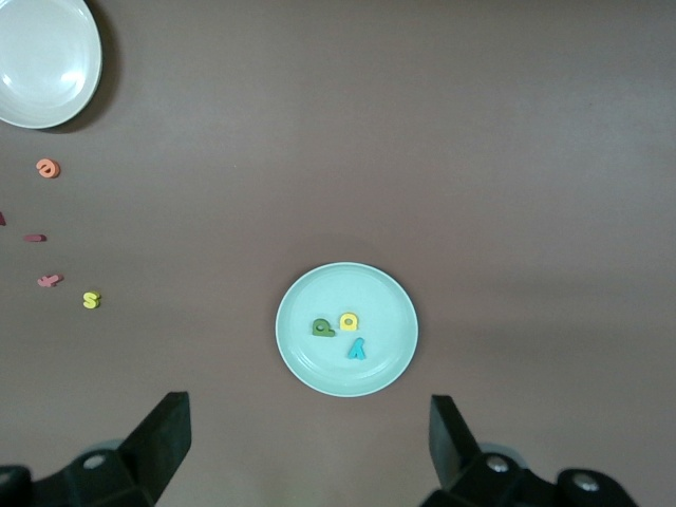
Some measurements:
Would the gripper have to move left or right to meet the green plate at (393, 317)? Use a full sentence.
The green plate at (393, 317) lies to the gripper's right.

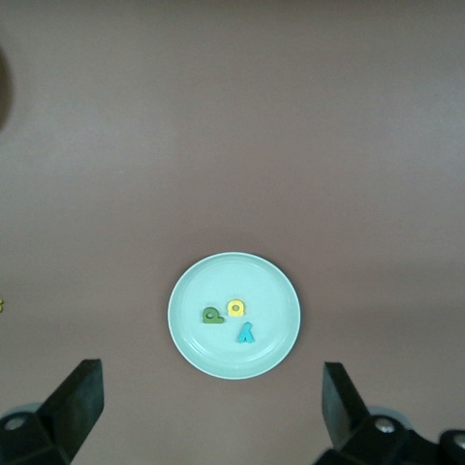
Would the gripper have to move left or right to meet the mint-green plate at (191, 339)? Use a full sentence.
The mint-green plate at (191, 339) lies to the gripper's left.

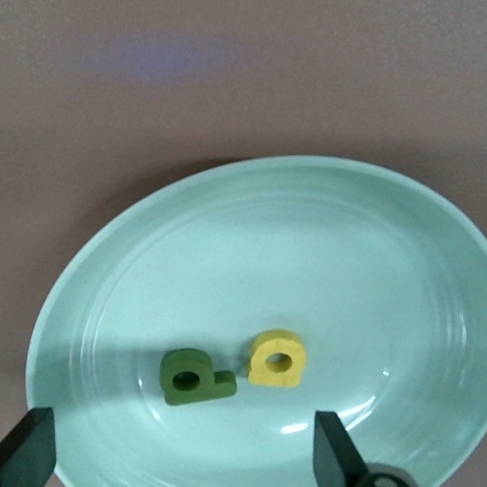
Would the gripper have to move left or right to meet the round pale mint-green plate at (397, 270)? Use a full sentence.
The round pale mint-green plate at (397, 270) lies to the gripper's right.

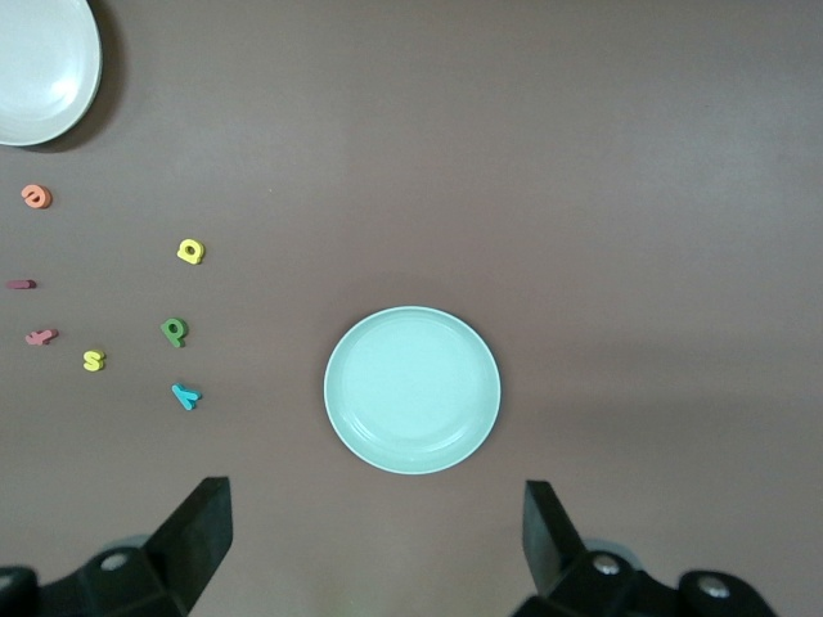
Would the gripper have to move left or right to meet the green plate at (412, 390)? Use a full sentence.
The green plate at (412, 390) lies to the gripper's right.

